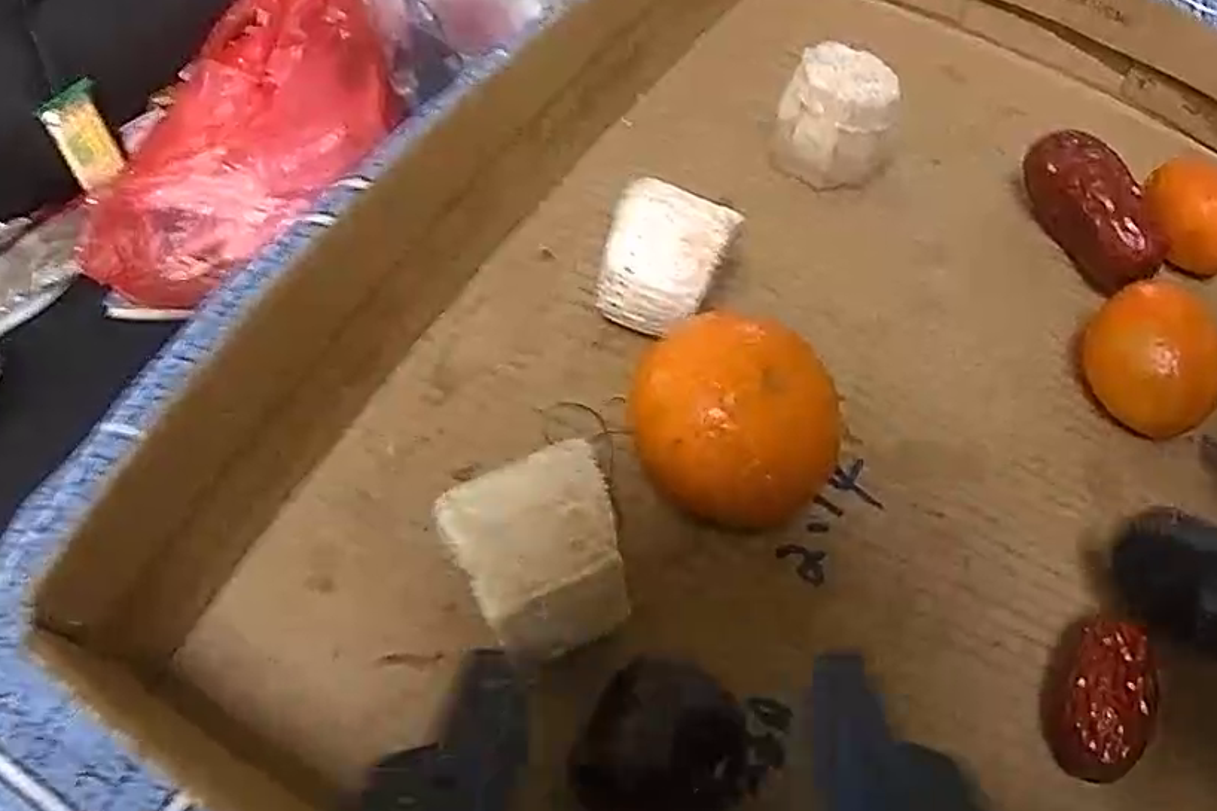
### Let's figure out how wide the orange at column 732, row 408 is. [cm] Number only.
3.3

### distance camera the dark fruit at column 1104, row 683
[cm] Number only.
13.6

